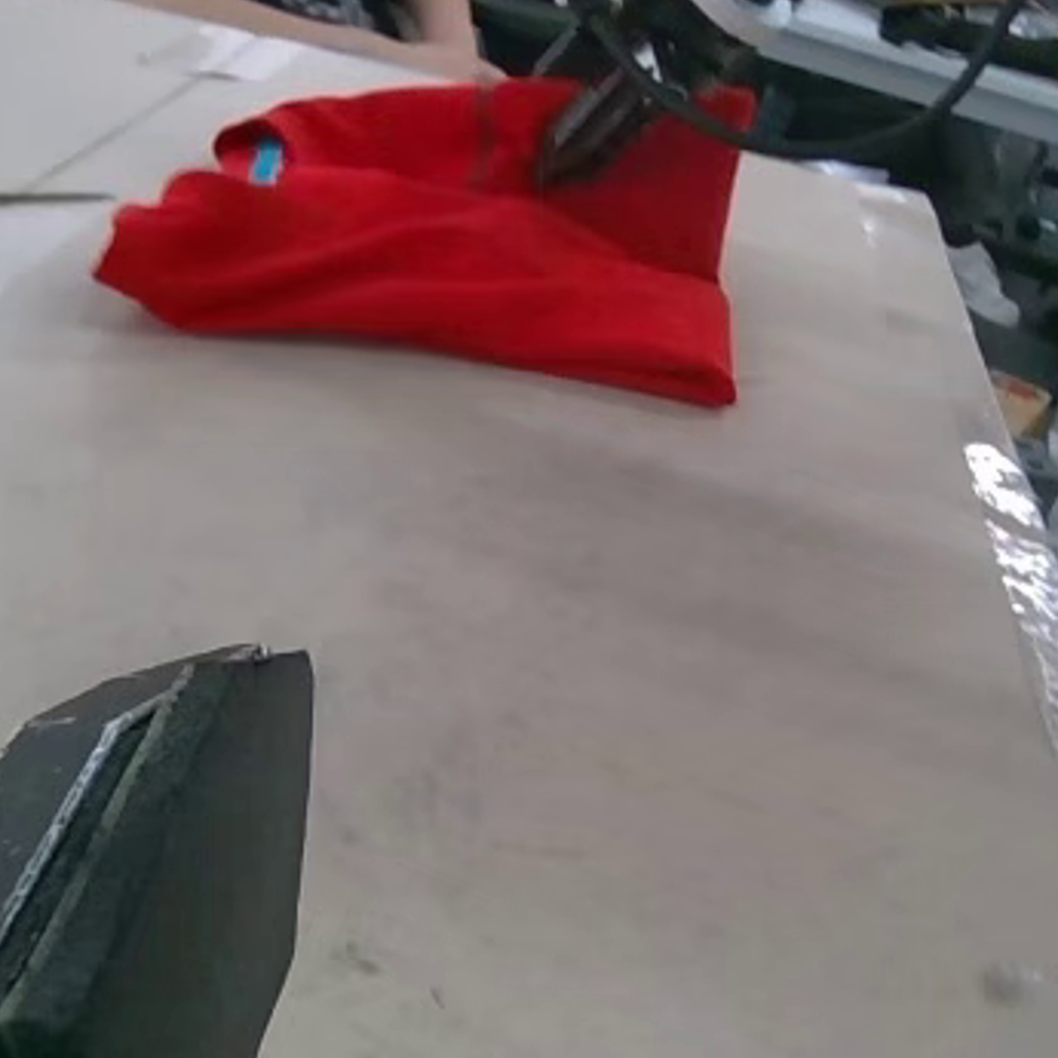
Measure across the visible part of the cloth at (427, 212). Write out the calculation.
Actual size: about 20.7 cm
Edge pixels: (180, 177), (718, 254)
Size in the image = sqrt((718 - 180)^2 + (254 - 177)^2) = 543 px
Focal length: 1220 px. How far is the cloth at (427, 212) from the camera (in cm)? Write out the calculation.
Depth = focal length * actual size / size in the image = 1220 * 20.7 / 543 = 46.5 cm
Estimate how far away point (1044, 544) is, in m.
0.415
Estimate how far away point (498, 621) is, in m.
0.321
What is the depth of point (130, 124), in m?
0.571
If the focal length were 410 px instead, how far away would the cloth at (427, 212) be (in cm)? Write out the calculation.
Depth = focal length * actual size / size in the image = 410 * 20.7 / 543 = 15.6 cm
